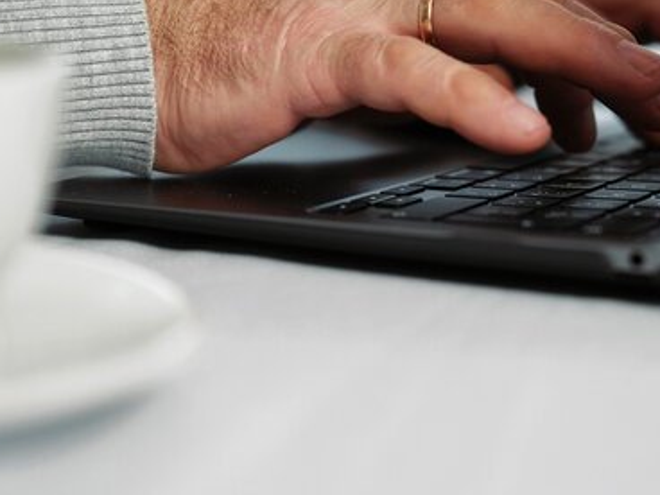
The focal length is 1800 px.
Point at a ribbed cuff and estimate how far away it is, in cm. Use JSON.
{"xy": [79, 38], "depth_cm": 65.3}
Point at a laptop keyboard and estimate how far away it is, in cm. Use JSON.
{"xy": [587, 189], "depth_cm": 61.3}
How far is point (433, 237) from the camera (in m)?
0.526
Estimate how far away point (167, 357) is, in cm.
41.6
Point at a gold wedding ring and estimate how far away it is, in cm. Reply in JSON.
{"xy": [427, 15], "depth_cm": 65.2}
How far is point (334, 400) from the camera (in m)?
0.446
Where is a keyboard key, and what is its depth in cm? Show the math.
Position in the image: (434, 208)
Opposite edges: (388, 216), (483, 201)
Apparent size = √((483 − 388)² + (216 − 201)²) = 96 px
Physical size ≈ 3.0 cm
Depth = focal length × physical size ÷ apparent size = 1800 × 3.0 ÷ 96 = 56.2 cm
